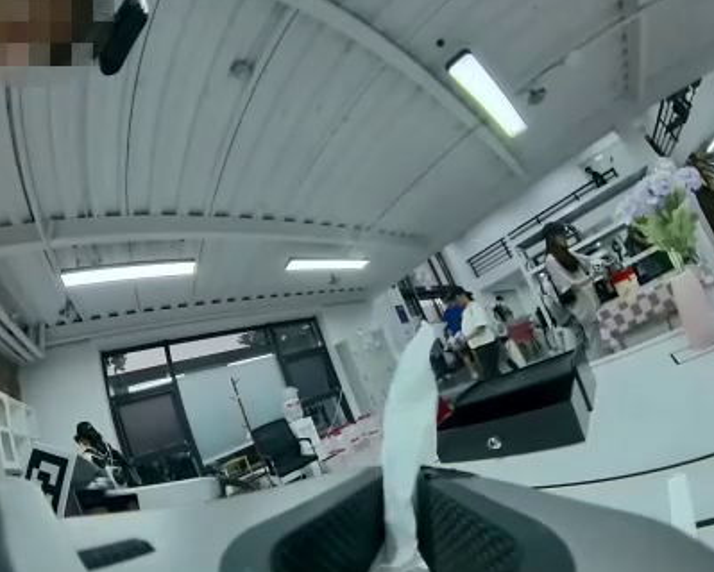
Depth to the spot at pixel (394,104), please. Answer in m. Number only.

2.10

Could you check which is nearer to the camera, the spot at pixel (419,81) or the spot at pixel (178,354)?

spot at pixel (419,81)

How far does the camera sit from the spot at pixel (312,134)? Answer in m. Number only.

2.17

